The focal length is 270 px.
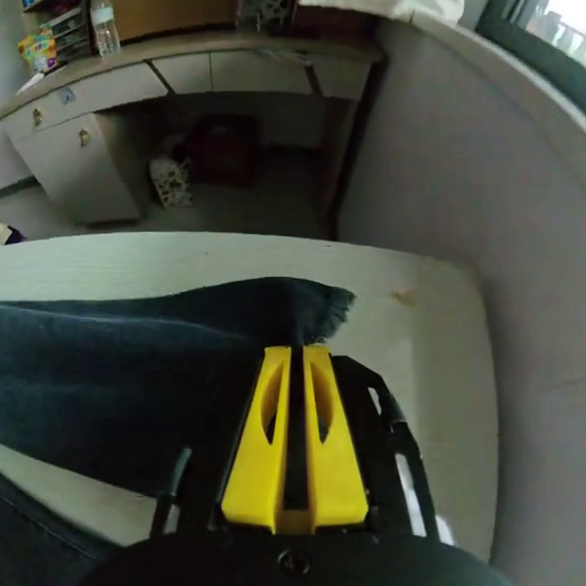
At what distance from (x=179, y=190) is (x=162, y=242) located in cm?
112.8

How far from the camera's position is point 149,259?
25.1cm

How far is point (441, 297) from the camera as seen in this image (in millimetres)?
259

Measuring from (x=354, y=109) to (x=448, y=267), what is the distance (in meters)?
0.719

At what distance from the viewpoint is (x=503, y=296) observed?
0.855 feet

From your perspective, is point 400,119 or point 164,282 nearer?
point 164,282

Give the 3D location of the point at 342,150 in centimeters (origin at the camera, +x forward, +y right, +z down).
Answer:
(90.5, 16.7, -50.4)

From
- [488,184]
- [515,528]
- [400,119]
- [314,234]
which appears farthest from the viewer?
[314,234]

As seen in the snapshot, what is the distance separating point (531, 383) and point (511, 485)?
0.369 feet

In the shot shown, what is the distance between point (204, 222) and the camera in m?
1.277

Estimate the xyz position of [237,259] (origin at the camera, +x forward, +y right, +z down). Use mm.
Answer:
(255, -52, -32)

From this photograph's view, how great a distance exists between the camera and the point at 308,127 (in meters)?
1.350

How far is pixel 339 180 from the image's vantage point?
3.346 ft

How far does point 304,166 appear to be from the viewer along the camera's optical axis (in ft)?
4.832

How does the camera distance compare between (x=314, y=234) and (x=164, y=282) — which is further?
(x=314, y=234)

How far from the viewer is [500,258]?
0.883 feet

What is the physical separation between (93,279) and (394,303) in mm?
297
